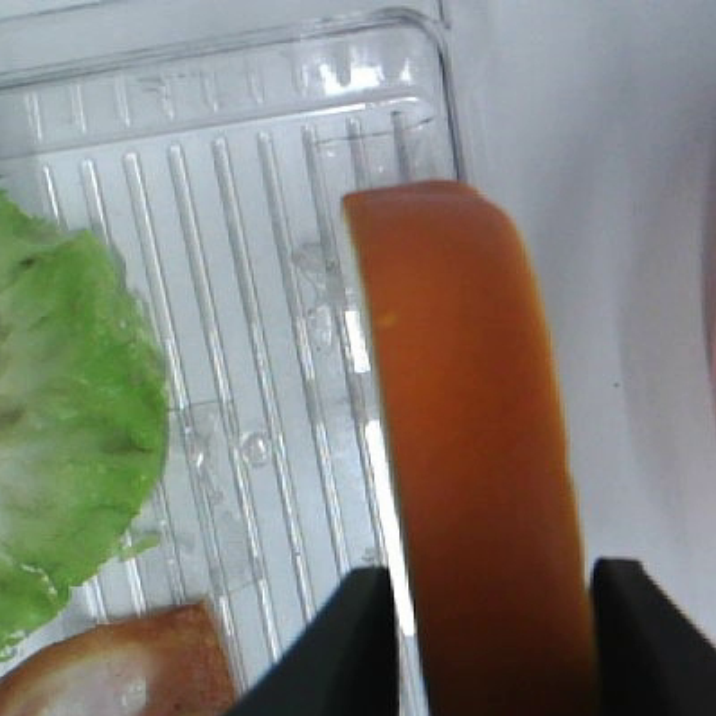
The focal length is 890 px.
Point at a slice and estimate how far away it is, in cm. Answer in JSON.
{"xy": [477, 439], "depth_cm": 8.8}
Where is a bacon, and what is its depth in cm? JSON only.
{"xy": [110, 700], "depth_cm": 23.2}
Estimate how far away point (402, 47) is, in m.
0.212
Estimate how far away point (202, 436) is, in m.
0.228
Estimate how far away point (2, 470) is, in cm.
20.9
